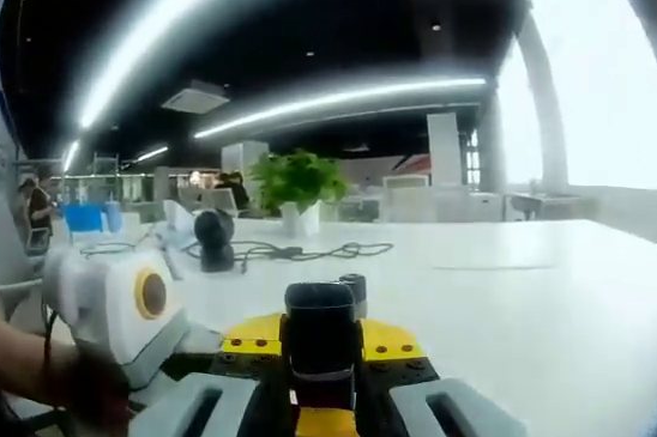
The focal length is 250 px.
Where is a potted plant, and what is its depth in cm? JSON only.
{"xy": [297, 180], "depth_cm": 84.1}
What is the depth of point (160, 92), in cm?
294.7
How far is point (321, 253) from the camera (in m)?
0.645
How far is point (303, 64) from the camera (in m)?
2.994
